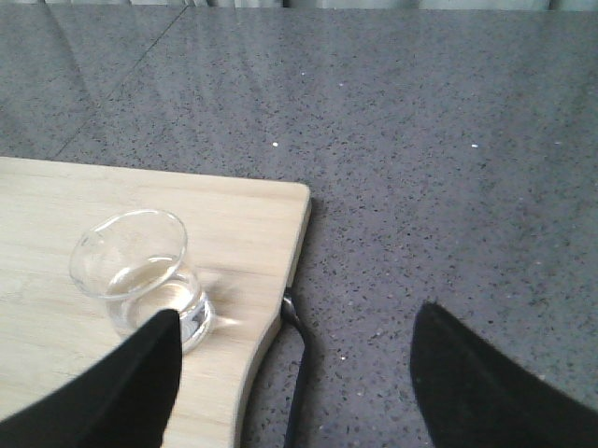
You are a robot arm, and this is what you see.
relative depth the surface at (237, 179) wrt the surface at (320, 299):
5cm
relative depth the surface at (499, 16) wrt the surface at (126, 188):
18cm
relative depth the surface at (158, 77) wrt the surface at (340, 344):
21cm
range to the surface at (291, 30):
51cm
